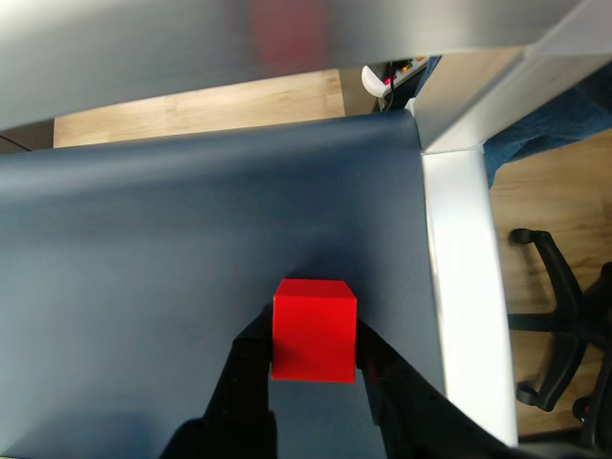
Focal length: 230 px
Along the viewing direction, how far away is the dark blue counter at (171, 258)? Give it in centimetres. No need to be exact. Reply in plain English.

The range from the camera to the dark blue counter at (171, 258) is 15 centimetres.

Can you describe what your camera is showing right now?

A red cube sits at your dark gripper fingers over a dark blue surface with a white edge, with a wooden floor and the wheeled base of a black chair beyond it.

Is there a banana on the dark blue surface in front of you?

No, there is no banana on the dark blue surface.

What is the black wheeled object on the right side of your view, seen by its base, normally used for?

Sitting on

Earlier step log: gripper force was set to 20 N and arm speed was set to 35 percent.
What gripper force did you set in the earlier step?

The gripper force was set to 20 N.

